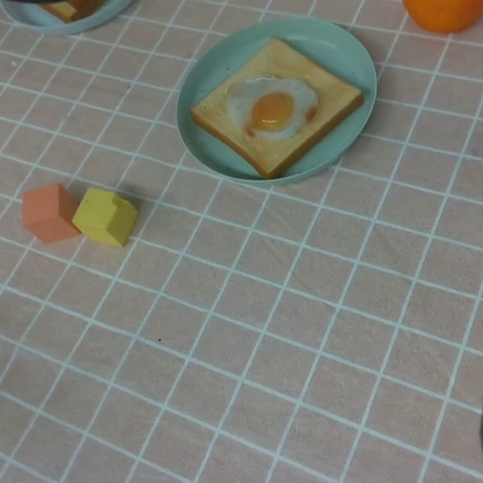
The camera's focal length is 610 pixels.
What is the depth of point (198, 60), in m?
0.596
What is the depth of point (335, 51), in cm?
59.0
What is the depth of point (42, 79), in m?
0.658
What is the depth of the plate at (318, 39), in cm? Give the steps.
Actual size ≈ 18.8 cm
Opposite edges: (182, 140), (373, 65)
Size in the image = √((373 - 182)² + (140 - 65)²) = 205 px
Depth = focal length · actual size / size in the image = 610 · 18.8 / 205 = 55.9 cm
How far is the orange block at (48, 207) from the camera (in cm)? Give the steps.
Actual size ≈ 4.9 cm
Opposite edges: (44, 187), (57, 240)
Size in the image = √((57 - 44)² + (240 - 187)²) = 55 px
Depth = focal length · actual size / size in the image = 610 · 4.9 / 55 = 54.3 cm
